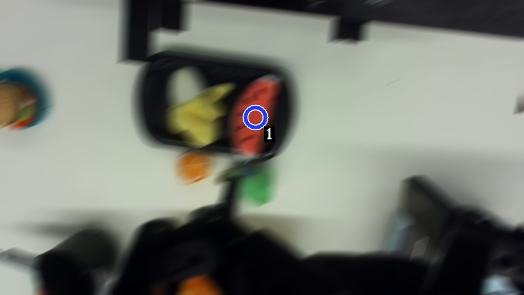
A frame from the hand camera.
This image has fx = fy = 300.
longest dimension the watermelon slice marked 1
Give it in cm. 12.9 cm
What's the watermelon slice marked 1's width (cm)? 5.5 cm
